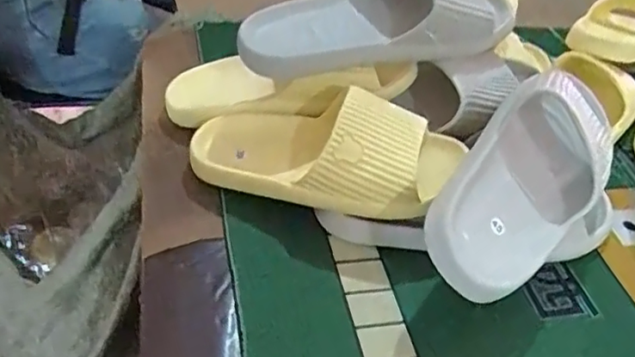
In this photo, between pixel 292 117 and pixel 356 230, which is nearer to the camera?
pixel 356 230

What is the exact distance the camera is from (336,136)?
48.1 cm

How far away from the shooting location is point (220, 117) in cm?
55.9

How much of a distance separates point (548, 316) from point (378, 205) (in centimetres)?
16.2

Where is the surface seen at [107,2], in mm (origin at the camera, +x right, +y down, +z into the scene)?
(-367, -308, 1032)

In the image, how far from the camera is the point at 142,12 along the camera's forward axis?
39.43 inches

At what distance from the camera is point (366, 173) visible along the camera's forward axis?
1.551ft

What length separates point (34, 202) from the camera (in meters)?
1.01

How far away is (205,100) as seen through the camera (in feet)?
1.93

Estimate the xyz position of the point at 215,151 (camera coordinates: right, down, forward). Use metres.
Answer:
(-0.093, -0.024, 0.538)

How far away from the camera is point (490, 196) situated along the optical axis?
44.1 centimetres

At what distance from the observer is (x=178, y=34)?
28.41 inches

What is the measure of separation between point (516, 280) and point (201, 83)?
0.36m

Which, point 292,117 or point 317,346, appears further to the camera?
point 292,117

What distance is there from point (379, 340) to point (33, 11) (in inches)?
36.64

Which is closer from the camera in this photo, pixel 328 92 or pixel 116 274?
pixel 328 92

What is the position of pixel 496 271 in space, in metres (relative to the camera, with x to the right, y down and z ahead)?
(0.125, 0.065, 0.416)

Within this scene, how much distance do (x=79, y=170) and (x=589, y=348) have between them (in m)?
0.82

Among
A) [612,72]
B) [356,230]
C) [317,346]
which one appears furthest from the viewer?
[612,72]

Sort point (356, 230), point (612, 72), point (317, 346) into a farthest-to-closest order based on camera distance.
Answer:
1. point (612, 72)
2. point (356, 230)
3. point (317, 346)

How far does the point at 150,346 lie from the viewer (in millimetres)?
426

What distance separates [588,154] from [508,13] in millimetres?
179

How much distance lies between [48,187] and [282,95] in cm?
62.2
